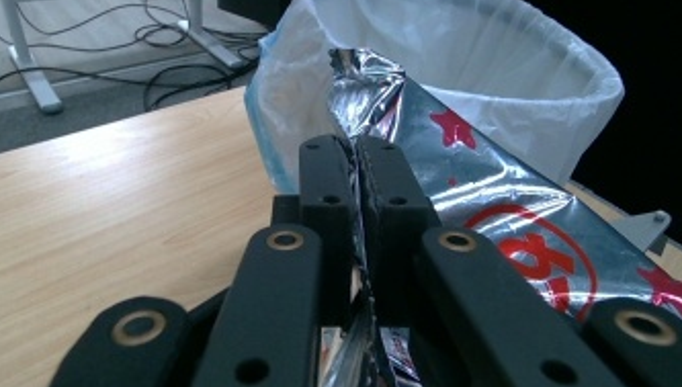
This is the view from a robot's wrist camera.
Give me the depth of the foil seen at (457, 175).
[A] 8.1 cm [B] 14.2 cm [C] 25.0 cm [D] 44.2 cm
[B] 14.2 cm
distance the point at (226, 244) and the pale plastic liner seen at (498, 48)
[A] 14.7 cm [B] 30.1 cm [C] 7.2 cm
[B] 30.1 cm
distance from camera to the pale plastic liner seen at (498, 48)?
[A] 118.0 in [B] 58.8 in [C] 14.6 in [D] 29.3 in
[C] 14.6 in
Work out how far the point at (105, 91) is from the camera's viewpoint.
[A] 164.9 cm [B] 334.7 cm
[A] 164.9 cm
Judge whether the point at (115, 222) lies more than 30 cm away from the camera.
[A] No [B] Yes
[B] Yes
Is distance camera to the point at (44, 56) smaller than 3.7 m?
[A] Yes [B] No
[A] Yes
